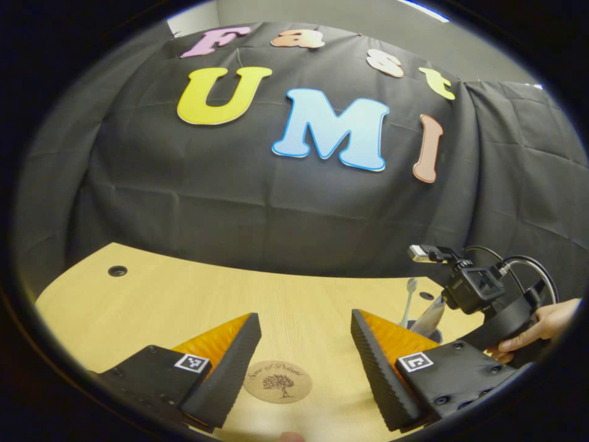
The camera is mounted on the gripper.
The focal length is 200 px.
Prompt: Going by depth from the camera, is the surface at (364, 110) the nearer one relative to the surface at (435, 217)? Return a boolean.
Response: True

Prompt: So how far away from us is the surface at (340, 123) in this picture, in inches? Roughly is fine.
Response: About 24 inches.

Prompt: Nearer to camera: the surface at (253, 126), or the surface at (471, 209)?
Response: The surface at (253, 126).

Prompt: From the viewpoint of this shot, is the surface at (245, 233) under 20 inches away? Return a boolean.
Response: False

Prompt: distance the surface at (272, 99) and the surface at (245, 233)
Measure in inches. Roughly is fine.
Response: About 22 inches.

Prompt: how far away is the surface at (272, 99) from the camera in this shot
Measure in inches. Roughly is fine.
Response: About 23 inches.

